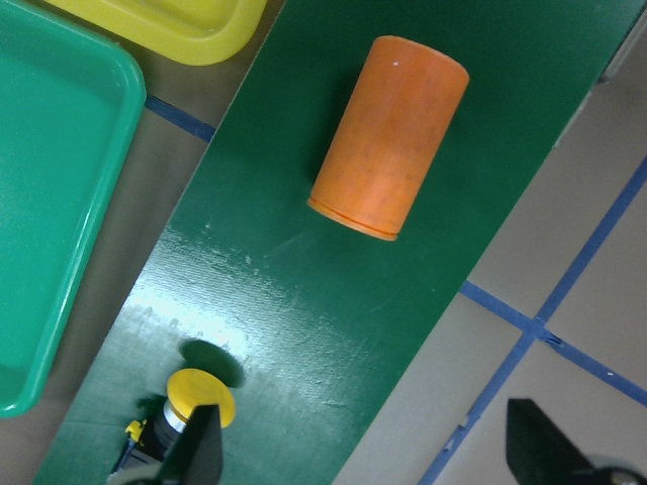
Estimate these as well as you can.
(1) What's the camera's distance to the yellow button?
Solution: About 25.0 centimetres
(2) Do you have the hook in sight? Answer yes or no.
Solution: No
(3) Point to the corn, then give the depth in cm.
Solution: Not found
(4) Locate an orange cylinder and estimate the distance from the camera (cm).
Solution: (389, 135), 20.2 centimetres
